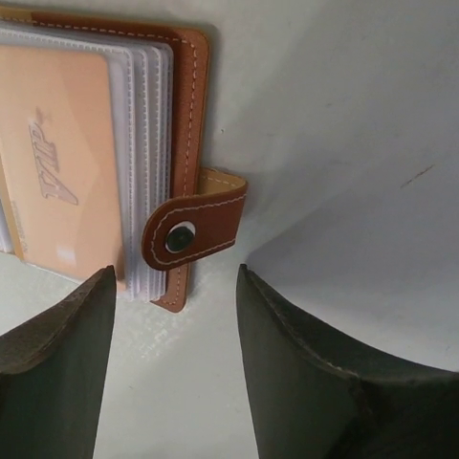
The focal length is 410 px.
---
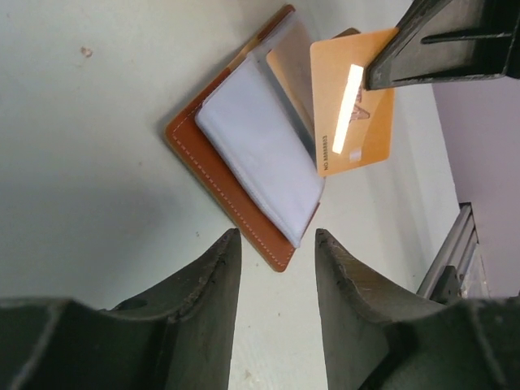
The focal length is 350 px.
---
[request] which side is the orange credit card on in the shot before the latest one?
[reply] left
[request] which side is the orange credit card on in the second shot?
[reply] right
